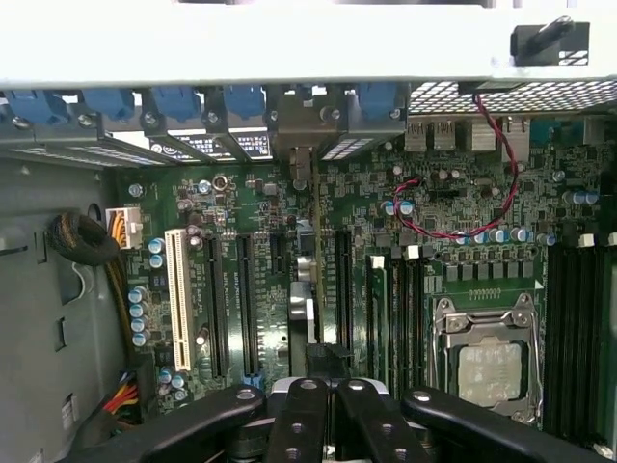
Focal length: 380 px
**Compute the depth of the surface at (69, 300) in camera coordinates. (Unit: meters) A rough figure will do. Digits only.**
0.19

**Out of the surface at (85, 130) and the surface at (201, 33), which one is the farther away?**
surface at (85, 130)

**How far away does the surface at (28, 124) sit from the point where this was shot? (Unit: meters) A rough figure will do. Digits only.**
0.12

